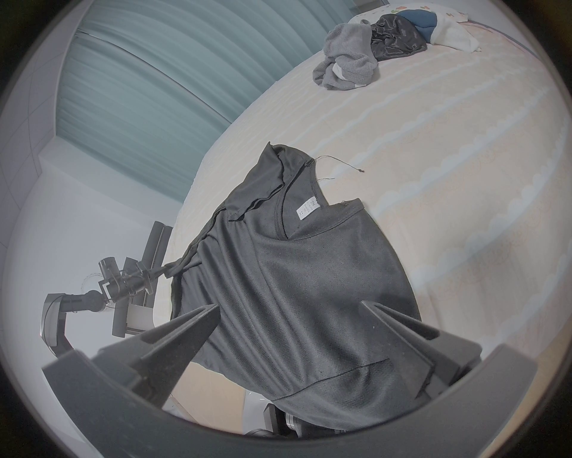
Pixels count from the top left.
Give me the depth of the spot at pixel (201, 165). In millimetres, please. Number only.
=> 1153
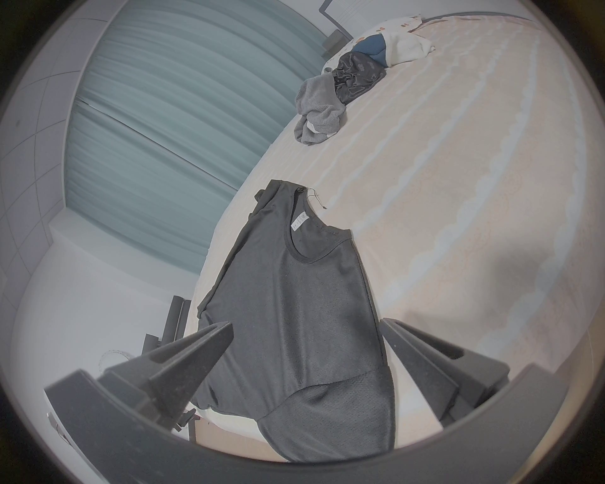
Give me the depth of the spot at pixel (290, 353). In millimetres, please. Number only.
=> 168
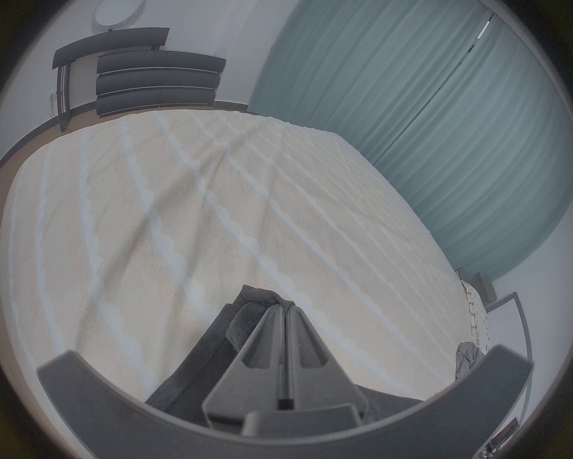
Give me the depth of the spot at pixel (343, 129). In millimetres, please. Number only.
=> 1164
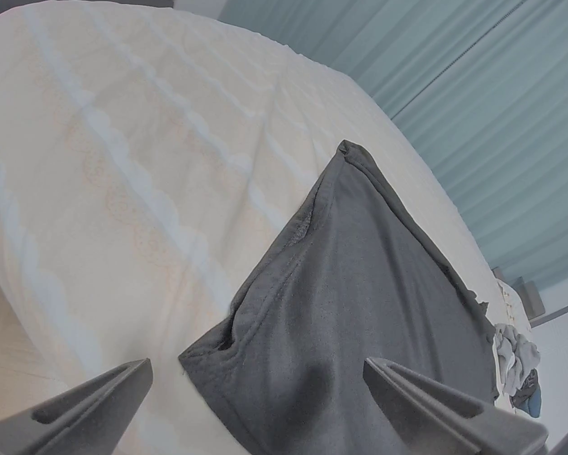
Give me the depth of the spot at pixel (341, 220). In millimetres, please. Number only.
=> 241
